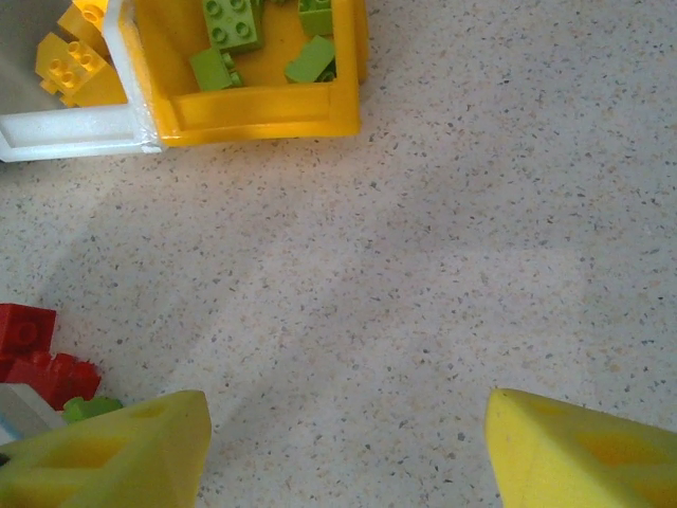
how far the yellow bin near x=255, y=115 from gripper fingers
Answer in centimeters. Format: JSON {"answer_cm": 18.6}
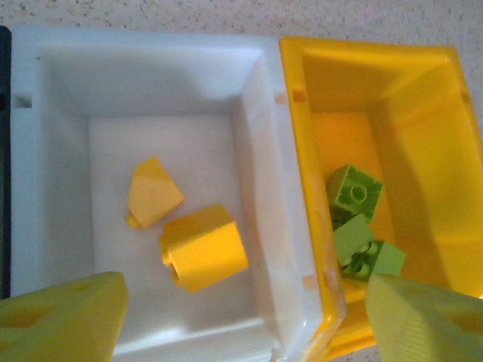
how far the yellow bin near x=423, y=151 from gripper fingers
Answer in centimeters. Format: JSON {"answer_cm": 17.5}
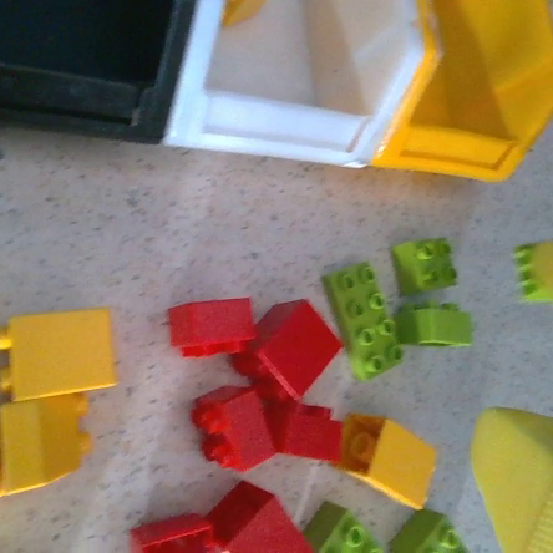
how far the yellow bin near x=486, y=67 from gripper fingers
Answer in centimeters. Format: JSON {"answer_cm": 34.1}
